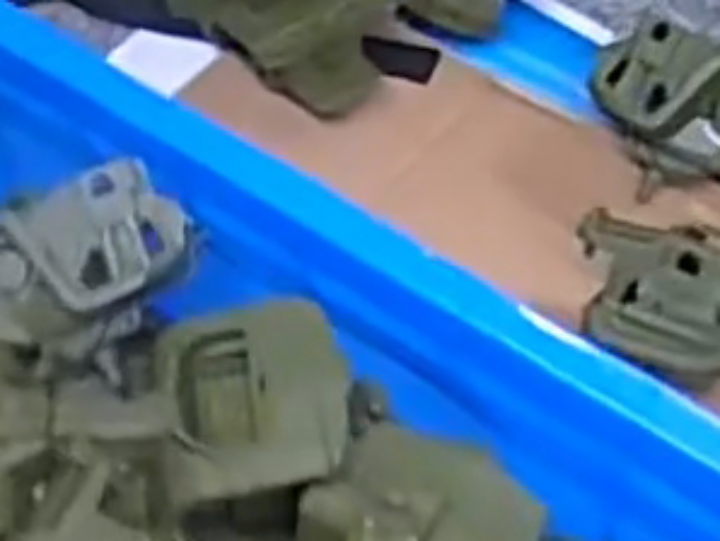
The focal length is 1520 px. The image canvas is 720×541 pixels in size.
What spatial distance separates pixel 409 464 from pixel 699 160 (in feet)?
0.902

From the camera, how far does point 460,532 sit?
0.507 meters

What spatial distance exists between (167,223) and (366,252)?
0.080 meters

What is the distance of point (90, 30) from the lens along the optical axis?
870 millimetres

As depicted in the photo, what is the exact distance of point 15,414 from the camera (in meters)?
0.528

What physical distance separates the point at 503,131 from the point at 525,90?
0.025m

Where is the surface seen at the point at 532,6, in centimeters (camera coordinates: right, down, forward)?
(9.4, -14.4, 83.1)

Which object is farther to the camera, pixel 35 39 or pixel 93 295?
pixel 35 39

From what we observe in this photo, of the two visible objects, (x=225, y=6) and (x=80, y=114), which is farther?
(x=225, y=6)

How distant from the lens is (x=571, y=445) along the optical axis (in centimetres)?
56.0

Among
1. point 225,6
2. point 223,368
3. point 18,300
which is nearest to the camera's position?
point 223,368

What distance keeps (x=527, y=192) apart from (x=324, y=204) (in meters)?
0.230

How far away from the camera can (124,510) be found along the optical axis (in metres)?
0.556

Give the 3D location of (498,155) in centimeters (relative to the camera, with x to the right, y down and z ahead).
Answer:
(7.3, -6.0, 80.1)

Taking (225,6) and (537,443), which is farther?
(225,6)

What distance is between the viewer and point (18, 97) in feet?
2.269

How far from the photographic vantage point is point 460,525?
50.8 cm

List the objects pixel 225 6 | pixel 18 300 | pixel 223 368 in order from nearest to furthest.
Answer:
pixel 223 368
pixel 18 300
pixel 225 6

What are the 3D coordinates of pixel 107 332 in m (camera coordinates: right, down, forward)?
(-0.101, 0.025, 0.607)

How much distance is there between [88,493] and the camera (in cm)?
49.1

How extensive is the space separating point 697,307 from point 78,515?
0.287m

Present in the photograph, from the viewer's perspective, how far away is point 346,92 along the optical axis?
79.6 centimetres

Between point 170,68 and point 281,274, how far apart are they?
27.1cm
